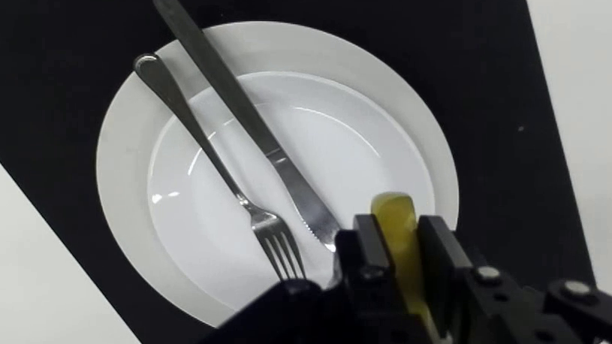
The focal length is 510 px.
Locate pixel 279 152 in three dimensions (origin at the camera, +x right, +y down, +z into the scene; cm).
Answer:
(-1.6, -1.2, 32.1)

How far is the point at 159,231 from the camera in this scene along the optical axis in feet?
1.182

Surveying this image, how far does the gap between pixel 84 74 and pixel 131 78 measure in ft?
0.163

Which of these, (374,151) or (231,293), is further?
(231,293)

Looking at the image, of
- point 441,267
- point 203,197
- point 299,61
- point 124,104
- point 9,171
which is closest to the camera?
point 441,267

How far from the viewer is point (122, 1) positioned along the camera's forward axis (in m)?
0.316

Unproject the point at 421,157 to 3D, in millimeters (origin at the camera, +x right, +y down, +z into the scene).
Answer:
(69, -9, 309)

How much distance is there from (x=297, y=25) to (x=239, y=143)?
8.5 centimetres

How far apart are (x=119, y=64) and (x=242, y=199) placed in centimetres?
11.9

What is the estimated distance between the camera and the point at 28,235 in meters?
0.415

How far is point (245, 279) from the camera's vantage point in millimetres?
379

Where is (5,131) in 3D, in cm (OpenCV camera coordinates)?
(-21.8, -2.9, 37.1)

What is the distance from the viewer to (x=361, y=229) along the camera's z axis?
0.500 feet

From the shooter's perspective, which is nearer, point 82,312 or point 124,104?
point 124,104

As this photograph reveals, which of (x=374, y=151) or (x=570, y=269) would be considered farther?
(x=570, y=269)

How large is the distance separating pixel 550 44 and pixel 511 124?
0.051 metres

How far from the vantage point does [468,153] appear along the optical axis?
335mm

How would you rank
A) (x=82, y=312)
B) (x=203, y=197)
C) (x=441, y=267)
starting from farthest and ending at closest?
(x=82, y=312), (x=203, y=197), (x=441, y=267)

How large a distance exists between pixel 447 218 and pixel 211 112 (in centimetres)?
16.3

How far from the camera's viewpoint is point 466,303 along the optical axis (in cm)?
12.3

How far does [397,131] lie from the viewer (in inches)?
11.99

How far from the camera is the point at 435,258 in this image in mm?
147

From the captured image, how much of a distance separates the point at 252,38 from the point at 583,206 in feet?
0.791
